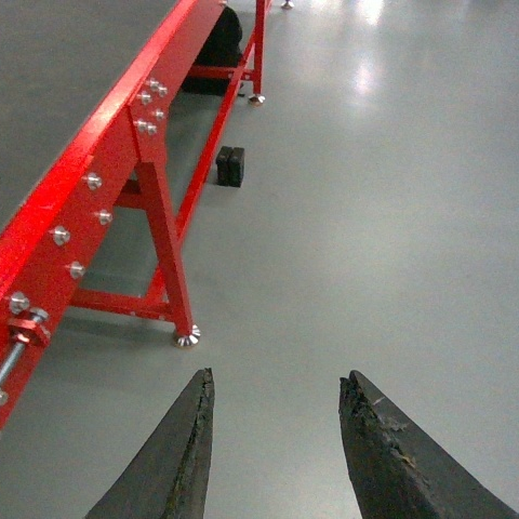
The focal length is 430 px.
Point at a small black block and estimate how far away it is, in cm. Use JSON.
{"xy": [234, 164], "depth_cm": 163.0}
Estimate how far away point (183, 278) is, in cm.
103.0
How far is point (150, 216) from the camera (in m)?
0.825
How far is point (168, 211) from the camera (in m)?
0.821
